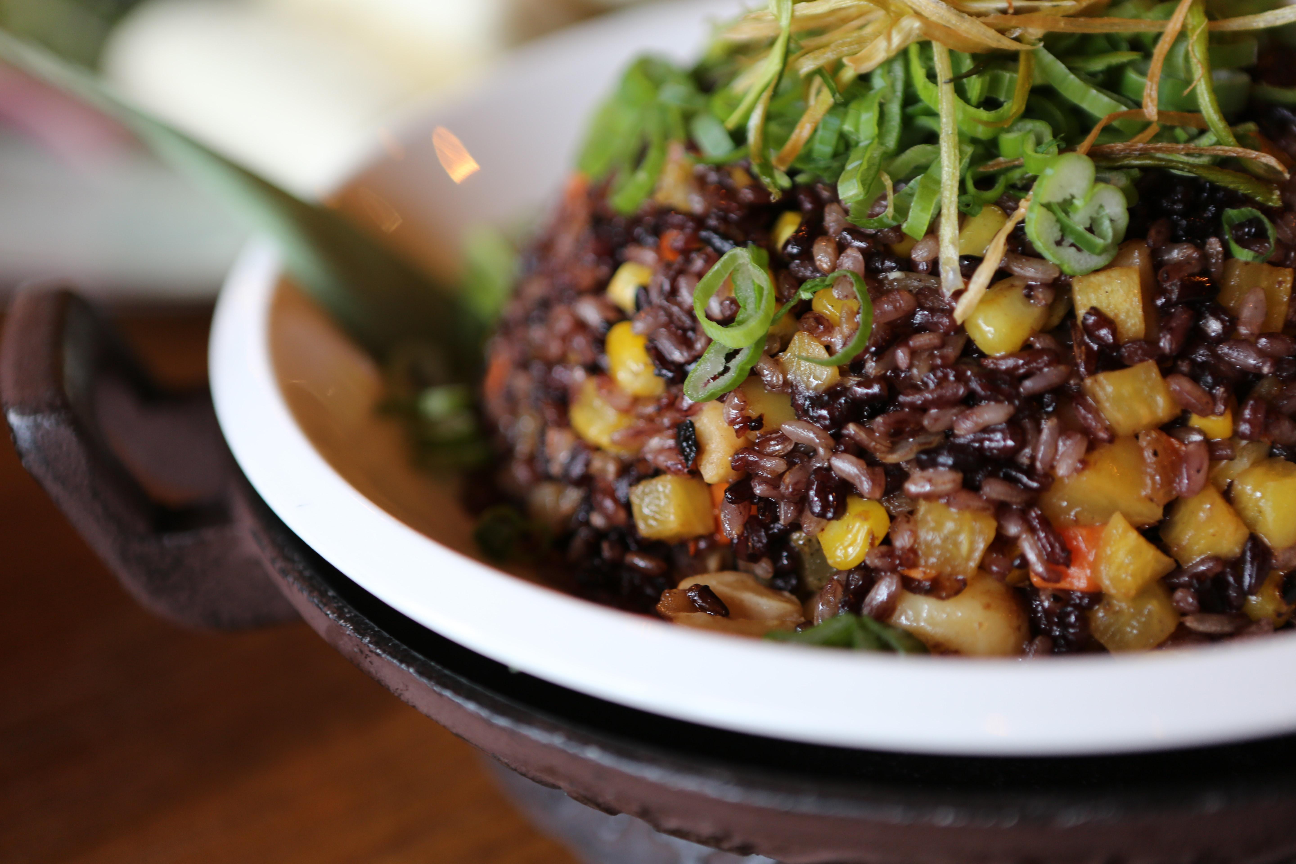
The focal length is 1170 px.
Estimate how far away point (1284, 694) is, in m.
0.099
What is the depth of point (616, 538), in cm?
15.9
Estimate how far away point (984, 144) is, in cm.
14.4
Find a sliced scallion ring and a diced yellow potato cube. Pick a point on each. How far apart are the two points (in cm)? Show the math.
Sliced scallion ring: pixel (744, 293), depth ~ 14.3 cm
Diced yellow potato cube: pixel (967, 619), depth ~ 13.3 cm
Difference across the image ~ 4.6 cm
Depth difference = 14.3 - 13.3 = 1.0 cm
Distance = sqrt(difference across the image**2 + depth difference**2) = sqrt(4.6**2 + 1.0**2) = 4.7 cm
